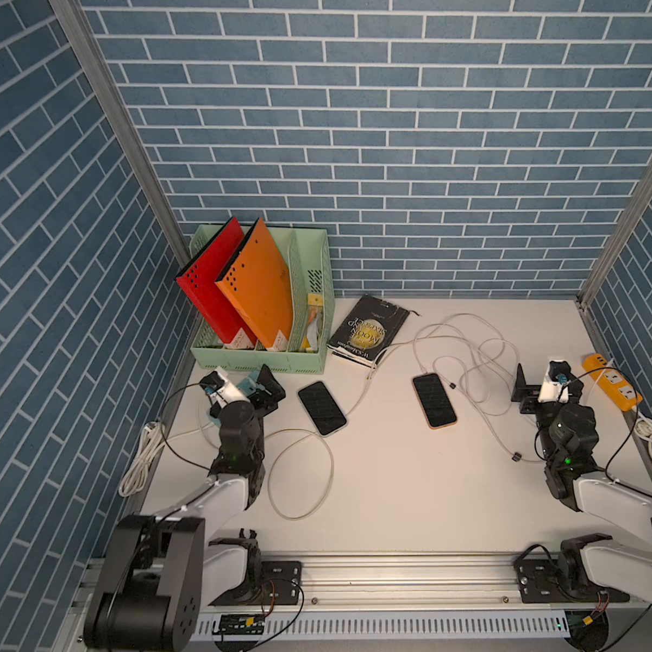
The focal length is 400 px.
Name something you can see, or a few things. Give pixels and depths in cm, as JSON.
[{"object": "orange folder", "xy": [261, 281], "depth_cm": 100.5}, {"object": "red folder", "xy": [196, 280], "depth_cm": 87.6}]
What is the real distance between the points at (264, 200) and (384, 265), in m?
0.373
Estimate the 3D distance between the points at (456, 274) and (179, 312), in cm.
81.1
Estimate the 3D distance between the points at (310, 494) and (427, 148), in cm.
81.0
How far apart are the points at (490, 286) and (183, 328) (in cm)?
92.7
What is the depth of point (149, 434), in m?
0.947
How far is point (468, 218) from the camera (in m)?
1.055
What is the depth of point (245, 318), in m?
0.915
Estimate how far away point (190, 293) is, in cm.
87.8
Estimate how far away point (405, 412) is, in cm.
97.8
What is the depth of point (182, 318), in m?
1.156
